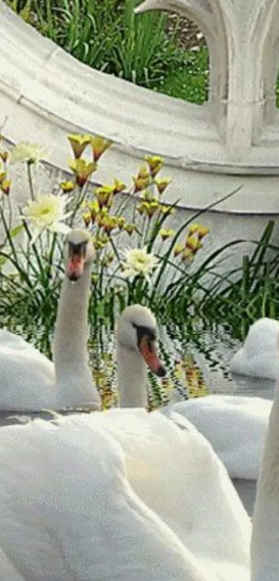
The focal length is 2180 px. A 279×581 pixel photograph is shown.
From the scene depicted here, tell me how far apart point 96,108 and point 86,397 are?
5.61 ft

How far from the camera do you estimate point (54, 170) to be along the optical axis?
22.1 ft

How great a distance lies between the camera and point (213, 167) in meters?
6.94

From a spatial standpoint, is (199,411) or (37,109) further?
(37,109)

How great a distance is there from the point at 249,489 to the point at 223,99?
2317 mm

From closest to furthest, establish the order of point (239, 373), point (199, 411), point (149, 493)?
1. point (149, 493)
2. point (199, 411)
3. point (239, 373)

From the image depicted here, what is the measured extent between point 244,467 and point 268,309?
187cm

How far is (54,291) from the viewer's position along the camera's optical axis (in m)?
6.55

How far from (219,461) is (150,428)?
0.15m

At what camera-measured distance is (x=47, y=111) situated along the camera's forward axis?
6773 millimetres

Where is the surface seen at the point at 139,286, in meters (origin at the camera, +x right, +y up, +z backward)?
(0.00, 0.01, -6.53)

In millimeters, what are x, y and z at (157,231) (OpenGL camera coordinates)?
(55, 179, -6625)

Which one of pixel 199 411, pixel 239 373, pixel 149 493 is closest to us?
pixel 149 493

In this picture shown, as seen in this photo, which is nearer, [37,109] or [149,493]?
[149,493]

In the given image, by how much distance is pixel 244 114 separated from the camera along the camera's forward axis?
6.83m

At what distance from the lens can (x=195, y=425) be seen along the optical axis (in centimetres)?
494

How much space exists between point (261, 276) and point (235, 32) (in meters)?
0.81

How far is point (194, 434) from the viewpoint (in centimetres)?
370

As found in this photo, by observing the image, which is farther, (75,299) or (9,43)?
(9,43)

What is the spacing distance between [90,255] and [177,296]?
1148 millimetres

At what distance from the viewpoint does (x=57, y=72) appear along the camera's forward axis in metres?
6.89

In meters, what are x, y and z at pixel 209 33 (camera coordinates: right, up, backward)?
(0.22, 0.79, -6.73)

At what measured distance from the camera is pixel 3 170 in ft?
21.9
